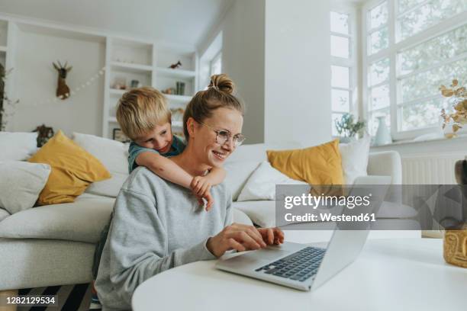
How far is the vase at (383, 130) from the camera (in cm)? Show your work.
Edges: (382, 116), (382, 145)
Actual span ≈ 33.6 cm
Span in pixels = 145 - 116 = 29 px
Focal length ≈ 320 px
Depth = focal length × actual span / span in pixels = 320 × 33.6 / 29 = 370.8 cm
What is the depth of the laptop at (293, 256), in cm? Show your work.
Edges: (219, 269), (371, 193)
Actual span ≈ 31.8 cm
Span in pixels = √((371 - 219)² + (269 - 193)²) = 170 px
Depth = focal length × actual span / span in pixels = 320 × 31.8 / 170 = 59.9 cm
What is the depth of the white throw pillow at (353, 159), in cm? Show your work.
Edges: (352, 140), (352, 184)
Actual span ≈ 32.2 cm
Span in pixels = 184 - 140 = 44 px
Depth = focal length × actual span / span in pixels = 320 × 32.2 / 44 = 234.2 cm
